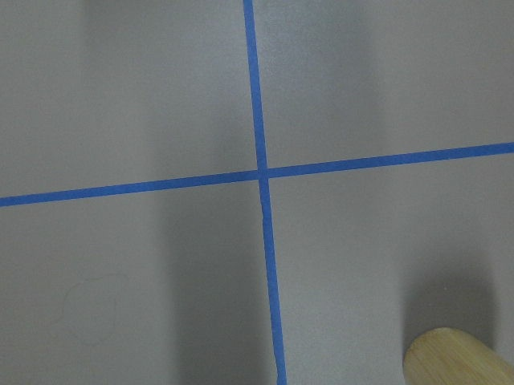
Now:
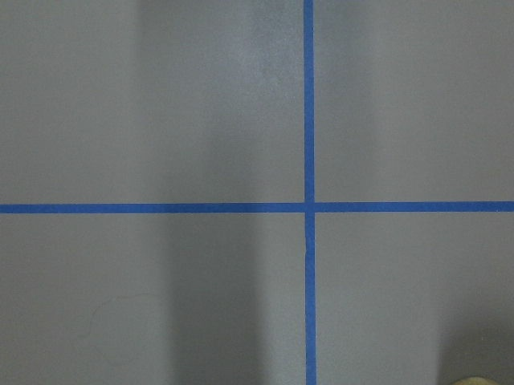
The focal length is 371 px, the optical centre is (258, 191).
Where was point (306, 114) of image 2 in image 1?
[252, 83]
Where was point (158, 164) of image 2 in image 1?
[114, 146]
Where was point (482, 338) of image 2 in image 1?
[445, 288]
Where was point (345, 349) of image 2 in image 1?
[309, 310]
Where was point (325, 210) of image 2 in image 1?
[279, 175]
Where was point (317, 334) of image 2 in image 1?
[281, 297]
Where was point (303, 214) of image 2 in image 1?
[257, 181]
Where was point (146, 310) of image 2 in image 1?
[114, 289]
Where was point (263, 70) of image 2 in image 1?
[206, 44]
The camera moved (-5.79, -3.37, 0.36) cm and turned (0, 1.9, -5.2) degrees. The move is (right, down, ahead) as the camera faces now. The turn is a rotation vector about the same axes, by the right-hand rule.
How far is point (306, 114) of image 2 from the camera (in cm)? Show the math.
In image 1: (252, 83)
Lens distortion: small
Without the rotation = (252, 83) rotated by (0, -1.9, 5.2) degrees = (250, 82)
Shift in x = 250 - 306 = -56 px
Pixels from centre = 250 - 258 = -8 px
Depth = (focal length × move right - pixels from centre × move ahead) / shift = (371 × (-5.79) - (-8) × 0.36) / (-56) = (-2148.09 - (-2.88)) / (-56) = -2145.21 / (-56) = 38.3 cm
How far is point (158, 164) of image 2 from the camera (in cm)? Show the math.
In image 1: (114, 146)
Lens distortion: small
Without the rotation = (114, 146) rotated by (0, -1.9, 5.2) degrees = (104, 132)
Shift in x = 104 - 158 = -54 px
Pixels from centre = 104 - 258 = -154 px
Depth = (focal length × move right - pixels from centre × move ahead) / shift = (371 × (-5.79) - (-154) × 0.36) / (-54) = (-2148.09 - (-55.44)) / (-54) = -2092.65 / (-54) = 38.8 cm
